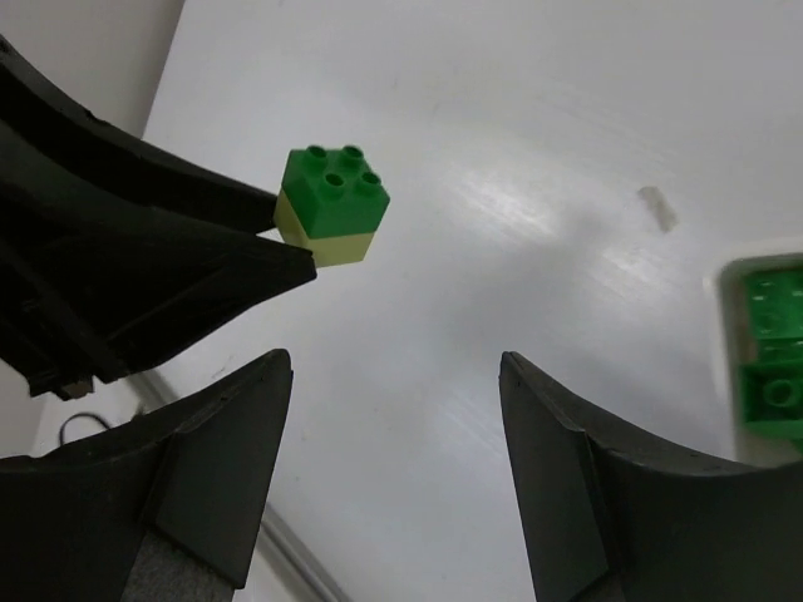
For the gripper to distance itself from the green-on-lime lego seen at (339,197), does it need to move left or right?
right

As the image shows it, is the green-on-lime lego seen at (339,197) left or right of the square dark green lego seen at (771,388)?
left

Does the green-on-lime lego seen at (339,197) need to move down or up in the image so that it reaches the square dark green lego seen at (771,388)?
down

